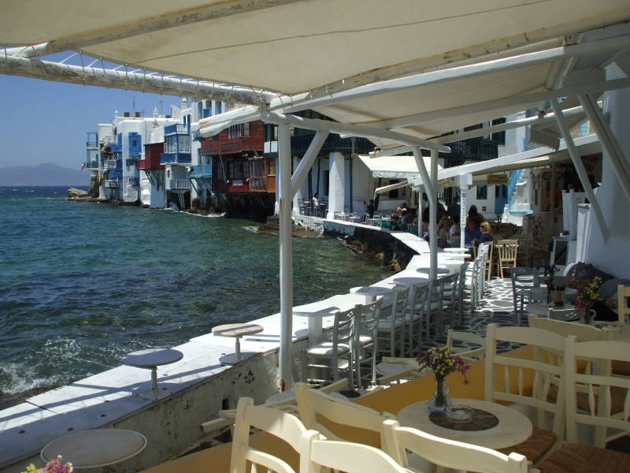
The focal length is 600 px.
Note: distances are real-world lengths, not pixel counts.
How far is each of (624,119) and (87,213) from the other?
6726 cm

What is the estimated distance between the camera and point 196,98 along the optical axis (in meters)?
5.48

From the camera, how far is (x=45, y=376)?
9922 mm

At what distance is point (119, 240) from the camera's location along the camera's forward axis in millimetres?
37781

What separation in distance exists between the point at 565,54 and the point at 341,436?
388 cm

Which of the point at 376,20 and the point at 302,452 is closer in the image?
the point at 302,452

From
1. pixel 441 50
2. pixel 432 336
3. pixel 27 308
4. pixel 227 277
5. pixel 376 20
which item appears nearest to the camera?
pixel 376 20

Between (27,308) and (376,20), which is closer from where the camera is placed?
(376,20)

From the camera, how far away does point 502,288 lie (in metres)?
12.7

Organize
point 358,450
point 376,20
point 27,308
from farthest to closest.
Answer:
point 27,308, point 376,20, point 358,450

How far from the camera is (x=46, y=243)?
38844 millimetres

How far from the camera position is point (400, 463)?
2045 millimetres

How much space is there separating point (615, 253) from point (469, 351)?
587cm

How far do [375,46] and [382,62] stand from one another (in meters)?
0.52

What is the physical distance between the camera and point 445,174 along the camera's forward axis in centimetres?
1580

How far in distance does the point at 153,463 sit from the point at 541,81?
257 inches

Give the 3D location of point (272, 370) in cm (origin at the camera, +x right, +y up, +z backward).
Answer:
(-48, -148, -662)

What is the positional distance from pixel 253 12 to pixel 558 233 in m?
15.6

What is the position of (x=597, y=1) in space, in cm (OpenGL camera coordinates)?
(186, 155, -395)

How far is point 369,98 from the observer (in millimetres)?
6656

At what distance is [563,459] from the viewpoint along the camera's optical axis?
2.97 meters

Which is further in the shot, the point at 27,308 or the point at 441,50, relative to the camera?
the point at 27,308

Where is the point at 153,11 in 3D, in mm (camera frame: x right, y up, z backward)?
(-908, 1268, -3373)
